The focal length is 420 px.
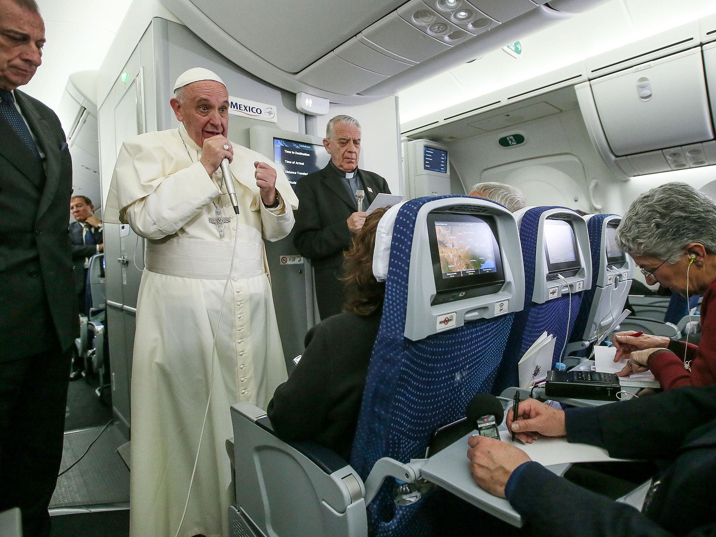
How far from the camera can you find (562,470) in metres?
1.03

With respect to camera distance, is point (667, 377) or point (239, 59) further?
point (239, 59)

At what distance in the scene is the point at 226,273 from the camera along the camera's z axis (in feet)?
6.54

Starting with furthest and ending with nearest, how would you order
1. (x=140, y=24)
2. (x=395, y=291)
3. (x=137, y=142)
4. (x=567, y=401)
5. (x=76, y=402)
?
(x=76, y=402)
(x=140, y=24)
(x=137, y=142)
(x=567, y=401)
(x=395, y=291)

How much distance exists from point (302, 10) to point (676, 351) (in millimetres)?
2556

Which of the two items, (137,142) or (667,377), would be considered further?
(137,142)

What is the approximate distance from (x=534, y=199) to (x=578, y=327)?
12.2ft

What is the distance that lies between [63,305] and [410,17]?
89.7 inches

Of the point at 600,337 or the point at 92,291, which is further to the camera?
the point at 92,291

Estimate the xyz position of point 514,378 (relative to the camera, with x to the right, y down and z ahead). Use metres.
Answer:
(0.68, 0.48, 1.84)

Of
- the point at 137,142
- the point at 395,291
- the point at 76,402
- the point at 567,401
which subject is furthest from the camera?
the point at 76,402

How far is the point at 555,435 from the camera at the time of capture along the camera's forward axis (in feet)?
3.94

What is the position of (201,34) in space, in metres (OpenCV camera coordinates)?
(-0.97, -1.45, 2.61)

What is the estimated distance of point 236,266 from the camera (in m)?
2.03

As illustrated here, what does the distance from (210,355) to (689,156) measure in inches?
197

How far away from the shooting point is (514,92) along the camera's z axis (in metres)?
4.84

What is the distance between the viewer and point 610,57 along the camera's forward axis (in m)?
4.11

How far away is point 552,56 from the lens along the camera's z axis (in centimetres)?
460

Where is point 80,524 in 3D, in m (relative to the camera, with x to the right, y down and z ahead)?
(-1.47, 1.36, 2.25)

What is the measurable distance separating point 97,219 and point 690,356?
6.20 meters

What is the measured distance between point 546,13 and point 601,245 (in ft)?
4.72

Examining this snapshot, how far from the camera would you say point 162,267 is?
6.41 ft

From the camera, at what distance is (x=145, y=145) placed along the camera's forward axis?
192cm
